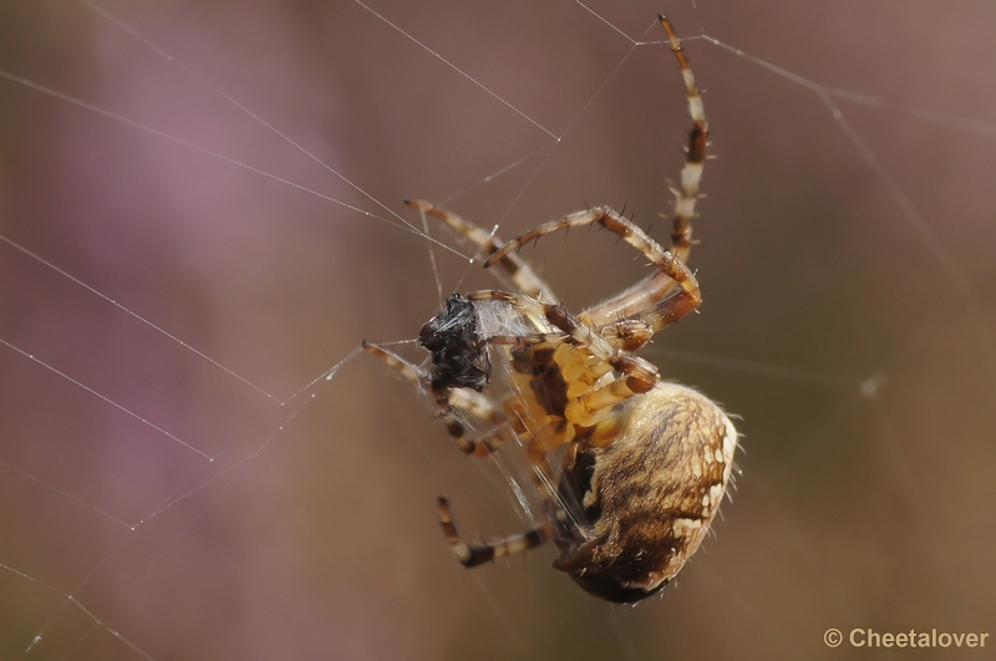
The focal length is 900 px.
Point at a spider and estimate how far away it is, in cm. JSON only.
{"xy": [588, 398], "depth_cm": 4.2}
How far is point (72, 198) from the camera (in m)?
0.051
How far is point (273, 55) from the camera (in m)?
0.060
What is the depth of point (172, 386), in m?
0.055
